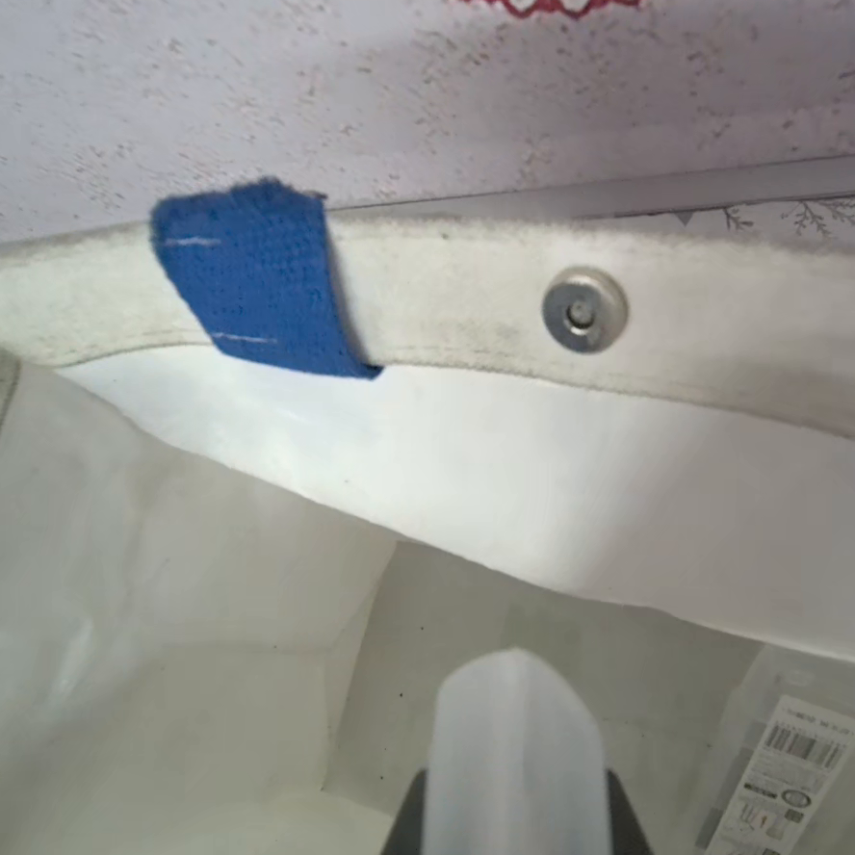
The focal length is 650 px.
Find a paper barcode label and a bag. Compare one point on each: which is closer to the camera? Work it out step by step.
Paper barcode label: at (809, 738), depth ≈ 19.5 cm
Bag: at (52, 758), depth ≈ 16.3 cm
Comparison: 16.3 < 19.5
Answer: bag
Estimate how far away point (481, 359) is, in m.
0.126
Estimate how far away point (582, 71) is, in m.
0.325
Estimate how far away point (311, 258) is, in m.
0.118
